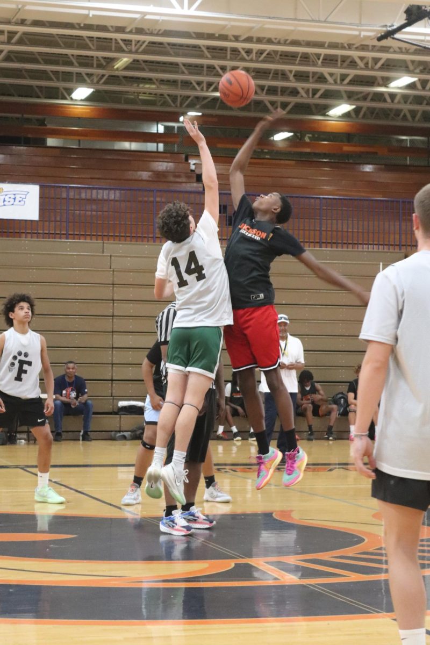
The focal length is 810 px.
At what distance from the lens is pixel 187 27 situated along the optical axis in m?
14.5

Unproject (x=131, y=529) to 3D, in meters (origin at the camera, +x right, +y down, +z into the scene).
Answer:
(-0.58, 1.45, 5.70)

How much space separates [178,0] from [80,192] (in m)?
4.58

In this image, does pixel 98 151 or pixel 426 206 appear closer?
pixel 426 206

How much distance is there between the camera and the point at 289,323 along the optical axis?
16203 millimetres

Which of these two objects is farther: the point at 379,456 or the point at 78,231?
the point at 78,231

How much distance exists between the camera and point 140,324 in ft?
51.4

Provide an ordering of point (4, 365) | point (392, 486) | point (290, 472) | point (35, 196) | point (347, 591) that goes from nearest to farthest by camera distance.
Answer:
point (392, 486)
point (347, 591)
point (290, 472)
point (4, 365)
point (35, 196)

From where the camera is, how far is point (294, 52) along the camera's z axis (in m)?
17.8

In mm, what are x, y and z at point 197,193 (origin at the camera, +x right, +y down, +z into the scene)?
(-381, -2822, 17719)

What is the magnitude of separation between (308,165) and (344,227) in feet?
7.98

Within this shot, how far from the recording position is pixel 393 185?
20453 mm

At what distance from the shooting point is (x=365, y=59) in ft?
58.7

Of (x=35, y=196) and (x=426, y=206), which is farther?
(x=35, y=196)

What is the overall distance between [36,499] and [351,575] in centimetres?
359

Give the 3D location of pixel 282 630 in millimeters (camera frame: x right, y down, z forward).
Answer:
(279, 1265, 3330)

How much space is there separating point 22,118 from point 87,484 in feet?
45.5

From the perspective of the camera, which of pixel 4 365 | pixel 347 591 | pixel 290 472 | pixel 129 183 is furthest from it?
pixel 129 183

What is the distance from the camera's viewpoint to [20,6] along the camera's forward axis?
43.1ft

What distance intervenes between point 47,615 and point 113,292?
12.4 meters

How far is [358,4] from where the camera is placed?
13859mm

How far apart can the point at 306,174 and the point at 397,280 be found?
17.9 m

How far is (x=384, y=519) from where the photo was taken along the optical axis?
269 cm
